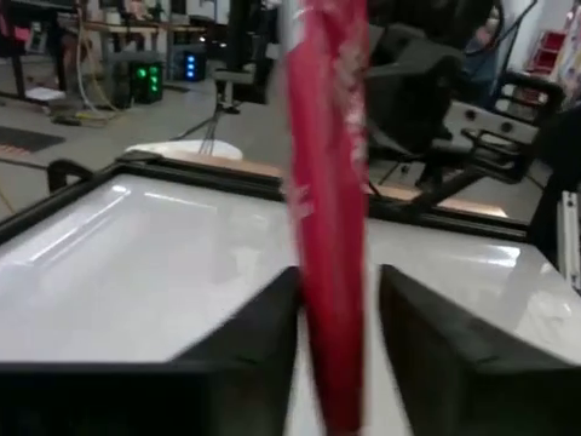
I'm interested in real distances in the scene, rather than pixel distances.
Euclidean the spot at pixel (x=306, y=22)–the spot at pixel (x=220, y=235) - 47 centimetres.
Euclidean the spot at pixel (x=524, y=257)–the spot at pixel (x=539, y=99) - 46 centimetres.
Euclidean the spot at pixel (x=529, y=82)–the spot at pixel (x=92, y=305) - 40 centimetres.
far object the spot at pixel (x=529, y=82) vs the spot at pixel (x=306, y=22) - The spot at pixel (x=529, y=82).
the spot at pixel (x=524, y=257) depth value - 59 centimetres.
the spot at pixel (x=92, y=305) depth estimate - 39 centimetres.
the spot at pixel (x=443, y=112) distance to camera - 21 centimetres.
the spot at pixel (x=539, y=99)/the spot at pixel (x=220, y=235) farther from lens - The spot at pixel (x=220, y=235).
